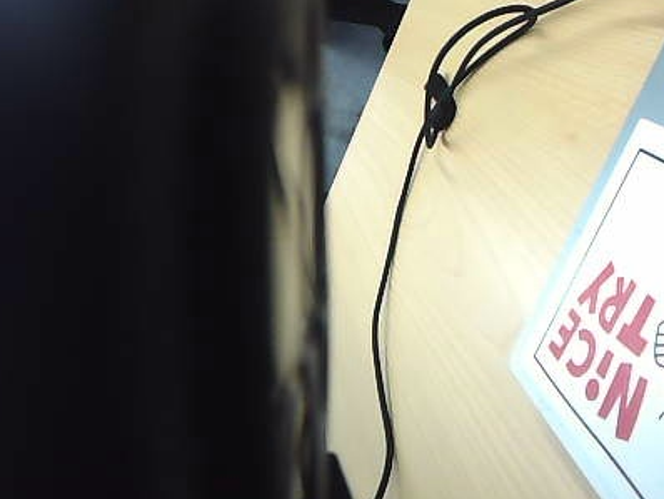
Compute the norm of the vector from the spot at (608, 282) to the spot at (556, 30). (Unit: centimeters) 16.5 centimeters
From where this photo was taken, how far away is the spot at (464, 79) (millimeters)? 440 millimeters
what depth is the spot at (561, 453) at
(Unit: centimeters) 26.1 centimeters
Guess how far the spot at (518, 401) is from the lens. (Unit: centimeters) 29.4 centimeters
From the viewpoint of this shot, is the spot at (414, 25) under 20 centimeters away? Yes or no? no
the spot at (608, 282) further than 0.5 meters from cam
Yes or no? no
